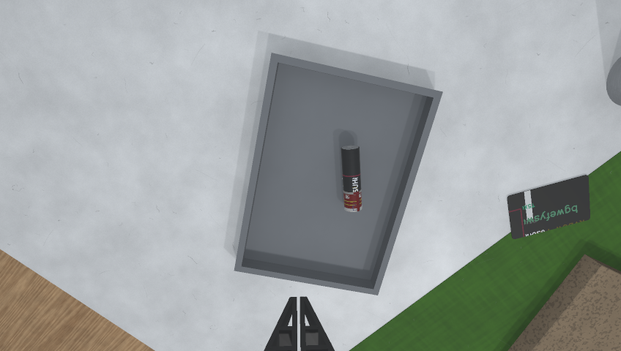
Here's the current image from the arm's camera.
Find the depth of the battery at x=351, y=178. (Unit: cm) 32.7
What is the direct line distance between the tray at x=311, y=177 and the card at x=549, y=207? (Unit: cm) 26.0
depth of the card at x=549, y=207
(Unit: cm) 36.3
